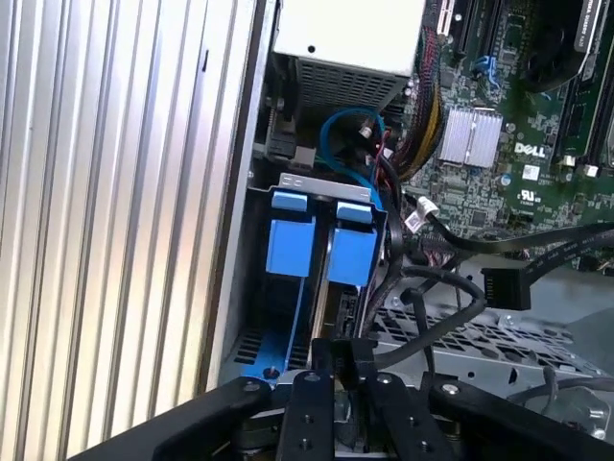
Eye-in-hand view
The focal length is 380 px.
**Which is the more distant of the point at [404, 112] and the point at [334, 197]?**
That's the point at [404, 112].

**Work out how far the twin carrier @ [290, 245] is from the camera's viewpoint.**
Roughly 0.181 m from the viewpoint.

**Farther one, the point at [139, 338] or the point at [481, 16]?**
I'd go with the point at [139, 338].

**Let me check the distance from the point at [232, 51] to the twin carrier @ [290, 245].**
Just about 0.223 m.

**What's the range from the camera to the point at [232, 51]?**
About 0.324 m.

**Could you tell me how far apart the point at [404, 112] and the point at [139, 338] really are?**
The distance is about 0.304 m.

**How far away from the viewer does the point at [65, 347] sit?**
I'd estimate 0.345 m.

**What distance is there between the point at [65, 347] and the point at [481, 16]?**
It comes to 0.456 m.

